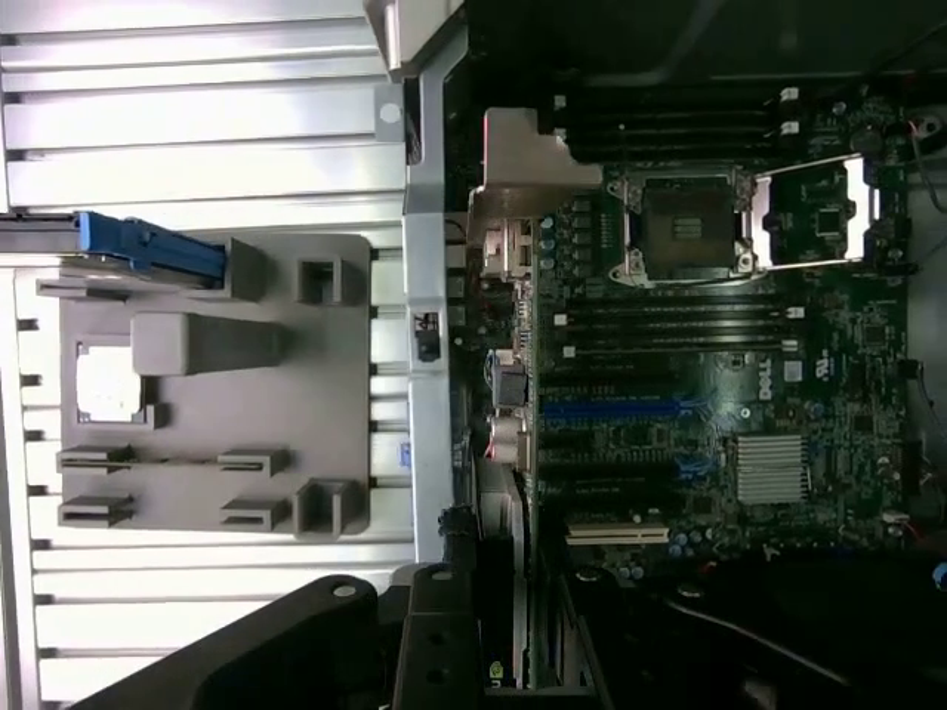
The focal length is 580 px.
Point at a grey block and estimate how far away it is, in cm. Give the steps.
Location: (172, 343)
Edges: (206, 315), (206, 372)
Size in the image = 372 - 315 = 57 px
Real size ≈ 2.7 cm
Depth = focal length · real size / size in the image = 580 · 2.7 / 57 = 27.5 cm
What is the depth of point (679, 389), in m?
0.374
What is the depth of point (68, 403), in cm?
39.8
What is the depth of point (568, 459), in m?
0.378
